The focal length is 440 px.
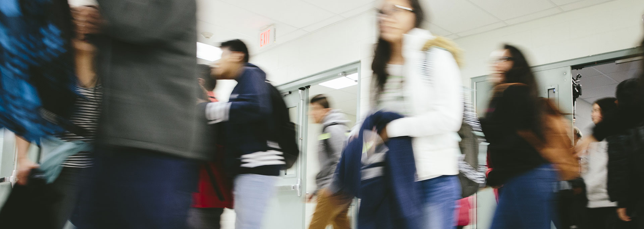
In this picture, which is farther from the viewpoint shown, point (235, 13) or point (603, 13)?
point (235, 13)

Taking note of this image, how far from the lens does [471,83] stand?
5547mm

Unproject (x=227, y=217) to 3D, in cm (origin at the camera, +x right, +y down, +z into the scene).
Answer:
(-135, 148, 630)

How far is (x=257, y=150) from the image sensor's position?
6.34 ft

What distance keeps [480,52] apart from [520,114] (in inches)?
154

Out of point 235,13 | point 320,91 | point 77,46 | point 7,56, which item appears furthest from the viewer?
point 320,91

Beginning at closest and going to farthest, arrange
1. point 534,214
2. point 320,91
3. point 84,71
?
point 84,71 → point 534,214 → point 320,91

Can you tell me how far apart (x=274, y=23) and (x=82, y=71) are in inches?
189

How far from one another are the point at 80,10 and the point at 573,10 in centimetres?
506

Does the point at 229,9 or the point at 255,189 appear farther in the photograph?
the point at 229,9

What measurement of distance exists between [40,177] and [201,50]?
16.7 ft

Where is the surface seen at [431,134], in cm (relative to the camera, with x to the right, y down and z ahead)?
(34, 6, 135)

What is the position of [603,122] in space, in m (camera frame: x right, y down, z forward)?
(2.02, 0.06, 3.14)

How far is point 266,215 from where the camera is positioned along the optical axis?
204cm

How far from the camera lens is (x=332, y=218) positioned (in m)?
2.87

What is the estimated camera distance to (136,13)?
0.75 meters

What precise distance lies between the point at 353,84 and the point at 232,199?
23.3 ft

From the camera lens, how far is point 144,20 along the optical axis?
0.75m

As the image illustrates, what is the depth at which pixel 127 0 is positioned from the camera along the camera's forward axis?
2.45 ft

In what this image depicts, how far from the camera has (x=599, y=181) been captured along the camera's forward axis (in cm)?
377

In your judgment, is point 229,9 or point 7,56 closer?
point 7,56

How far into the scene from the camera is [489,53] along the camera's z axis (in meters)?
5.38

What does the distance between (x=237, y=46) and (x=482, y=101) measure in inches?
161
